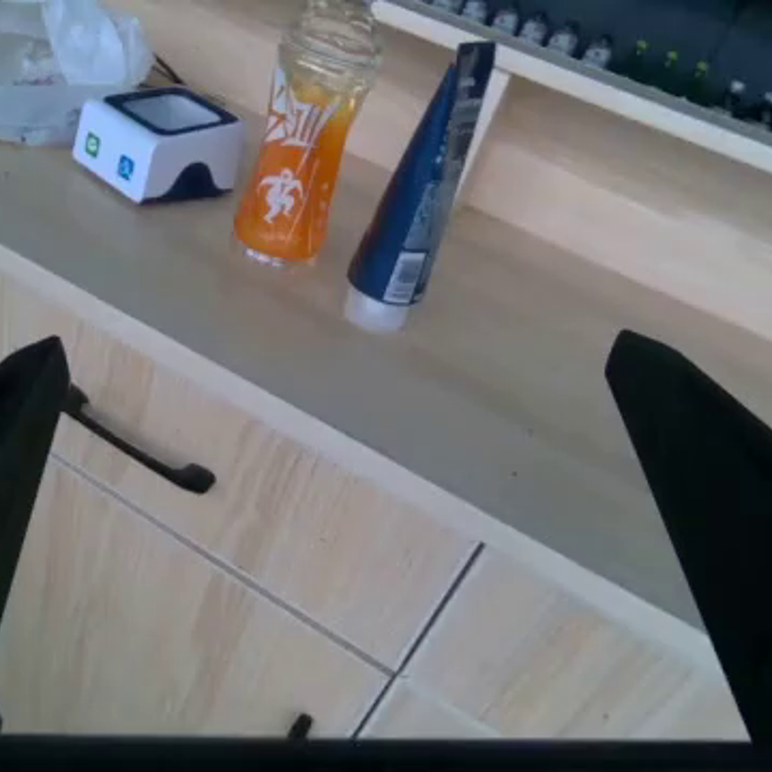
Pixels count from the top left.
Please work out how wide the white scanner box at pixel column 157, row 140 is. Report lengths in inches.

I'd estimate 5.5 in.

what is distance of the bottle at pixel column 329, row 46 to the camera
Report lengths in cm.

Close to 43.8 cm.

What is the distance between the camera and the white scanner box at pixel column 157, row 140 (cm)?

I'd estimate 54.2 cm.

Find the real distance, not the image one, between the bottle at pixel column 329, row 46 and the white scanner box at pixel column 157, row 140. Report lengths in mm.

165 mm

